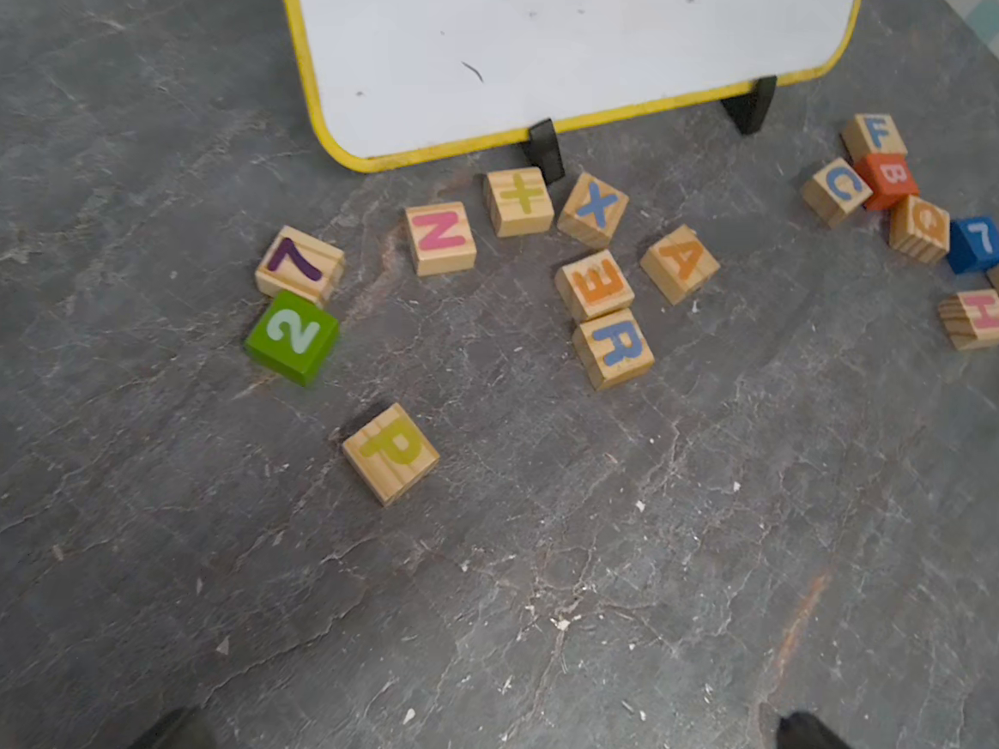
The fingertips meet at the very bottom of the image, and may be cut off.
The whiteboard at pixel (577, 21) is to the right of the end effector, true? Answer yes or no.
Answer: Yes.
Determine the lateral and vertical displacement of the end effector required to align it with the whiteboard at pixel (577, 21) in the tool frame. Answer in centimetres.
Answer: 4.4 cm to the right, 12.4 cm up.
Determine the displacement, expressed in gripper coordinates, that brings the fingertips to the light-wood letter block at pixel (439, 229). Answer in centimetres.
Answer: 2.4 cm to the left, 3.8 cm up, 23.3 cm forward.
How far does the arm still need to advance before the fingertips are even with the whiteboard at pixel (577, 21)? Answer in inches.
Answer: 10.9 in.
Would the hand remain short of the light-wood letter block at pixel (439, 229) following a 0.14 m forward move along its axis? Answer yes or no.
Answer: Yes.
